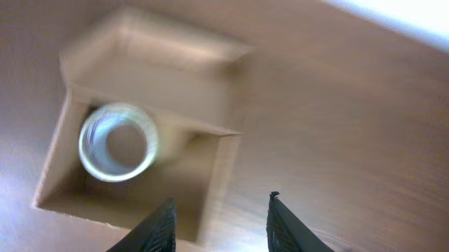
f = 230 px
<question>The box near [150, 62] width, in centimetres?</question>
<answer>24.7 cm</answer>
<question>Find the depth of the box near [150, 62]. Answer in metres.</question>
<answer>0.377 m</answer>
